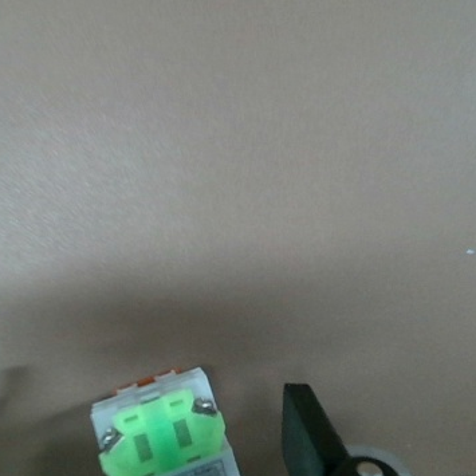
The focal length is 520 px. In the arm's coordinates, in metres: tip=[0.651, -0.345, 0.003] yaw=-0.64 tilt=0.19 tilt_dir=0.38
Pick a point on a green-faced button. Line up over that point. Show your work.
Green-faced button: pixel (168, 453)
Going straight down, the gripper lands at: (131, 395)
Gap right in the image ≈ 0.011 m
Gap up in the image ≈ -0.015 m
Image right, in the arm's axes = (cos(yaw), sin(yaw)) = (cos(-0.64), sin(-0.64)) = (0.802, -0.597)
Image up, in the arm's axes = (-sin(yaw), cos(yaw)) = (0.597, 0.802)
Move = gap right × image right + gap up × image up = 0.011 × (0.802, -0.597) + (-0.015) × (0.597, 0.802) = (0.000, -0.019) m
Target = tip + move = (0.651, -0.345) + (0.000, -0.019) = (0.651, -0.364) m
Length of the move = √(0.000² + (-0.019)²) = 0.019 m
Lined up before the move (within 0.02 m)? 0.019 < 0.02, so yes
